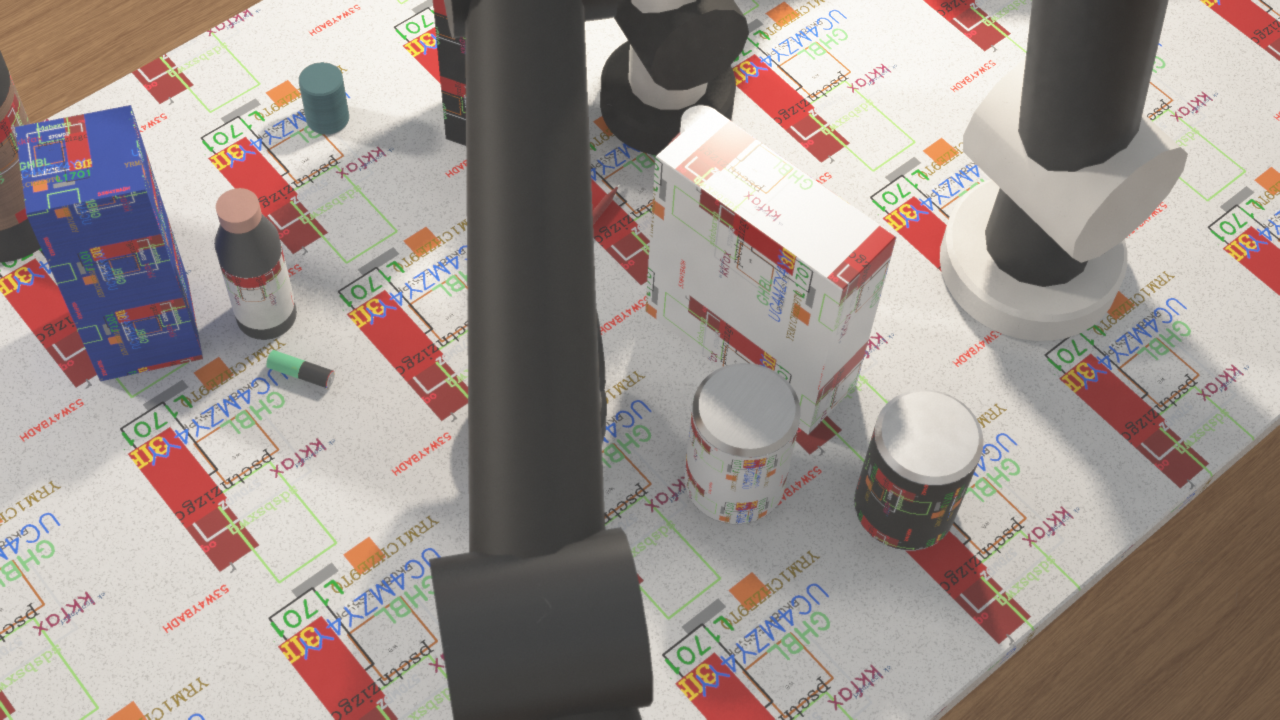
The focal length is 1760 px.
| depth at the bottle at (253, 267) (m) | 1.26 |
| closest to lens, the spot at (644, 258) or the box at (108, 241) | box at (108, 241) |
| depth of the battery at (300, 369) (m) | 1.31 |
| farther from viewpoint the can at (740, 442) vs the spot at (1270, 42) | spot at (1270, 42) |
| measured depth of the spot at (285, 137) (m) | 1.44 |
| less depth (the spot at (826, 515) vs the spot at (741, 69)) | spot at (826, 515) |
